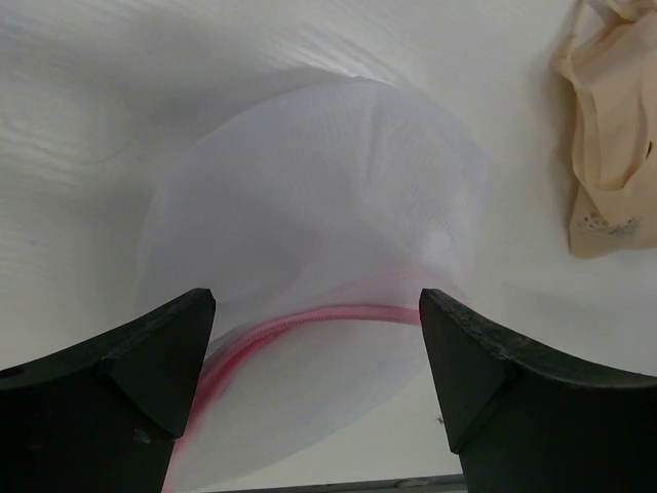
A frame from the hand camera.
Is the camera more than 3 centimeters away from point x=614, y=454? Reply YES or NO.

YES

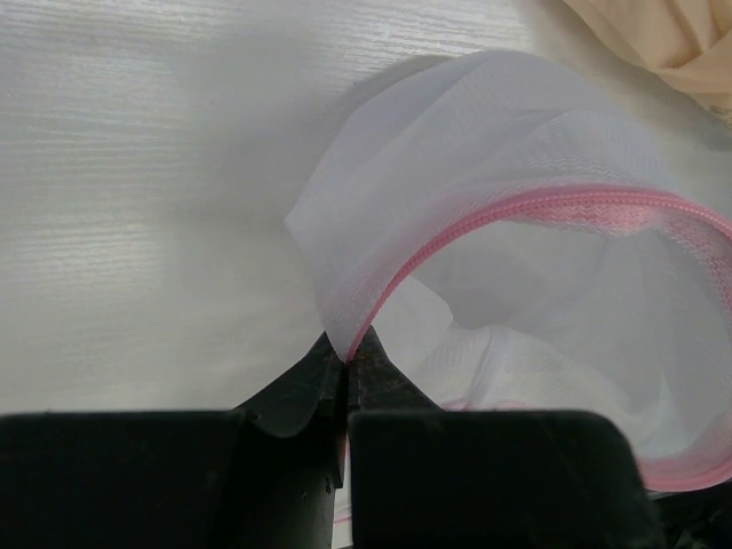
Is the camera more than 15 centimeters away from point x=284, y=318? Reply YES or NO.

YES

